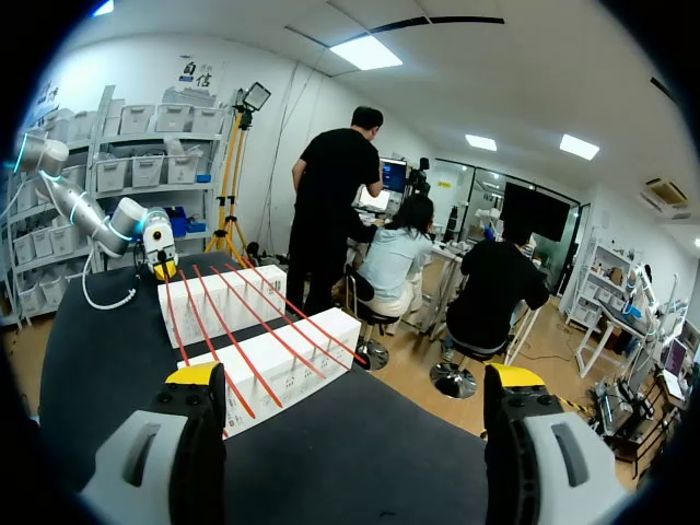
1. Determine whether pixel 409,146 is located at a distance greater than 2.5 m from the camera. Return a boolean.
true
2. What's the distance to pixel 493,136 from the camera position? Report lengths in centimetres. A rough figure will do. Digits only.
291
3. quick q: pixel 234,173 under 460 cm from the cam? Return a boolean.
true
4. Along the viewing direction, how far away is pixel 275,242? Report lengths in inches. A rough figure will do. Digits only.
111
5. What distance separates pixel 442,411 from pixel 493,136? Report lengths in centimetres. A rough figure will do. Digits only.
400
